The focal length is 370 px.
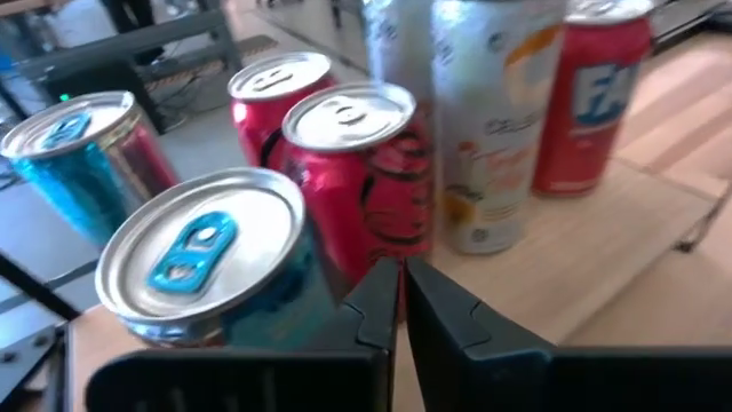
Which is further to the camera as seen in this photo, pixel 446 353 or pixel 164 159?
pixel 164 159

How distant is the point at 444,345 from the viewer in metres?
0.068

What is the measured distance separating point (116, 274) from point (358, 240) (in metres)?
0.088

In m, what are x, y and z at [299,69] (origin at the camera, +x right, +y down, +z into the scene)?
(-0.037, -0.075, 0.197)

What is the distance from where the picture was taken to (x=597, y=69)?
20.3 centimetres

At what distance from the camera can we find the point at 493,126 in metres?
0.175

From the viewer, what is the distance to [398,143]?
14.2cm

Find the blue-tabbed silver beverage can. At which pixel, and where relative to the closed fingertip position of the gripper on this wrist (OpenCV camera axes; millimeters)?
(212, 269), offset (-60, 0, 8)

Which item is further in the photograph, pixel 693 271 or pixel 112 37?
pixel 112 37

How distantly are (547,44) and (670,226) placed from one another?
0.173 m

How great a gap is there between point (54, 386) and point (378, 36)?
0.296 m

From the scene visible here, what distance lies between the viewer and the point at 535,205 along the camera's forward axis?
0.887 feet

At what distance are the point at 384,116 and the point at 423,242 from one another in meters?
0.067

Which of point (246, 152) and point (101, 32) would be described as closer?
point (246, 152)

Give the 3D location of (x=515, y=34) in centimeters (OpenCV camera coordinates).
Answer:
(5.9, -7.0, 14.7)

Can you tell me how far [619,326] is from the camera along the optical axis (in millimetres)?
242

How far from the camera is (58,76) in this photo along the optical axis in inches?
82.35

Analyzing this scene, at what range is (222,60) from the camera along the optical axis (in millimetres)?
2997
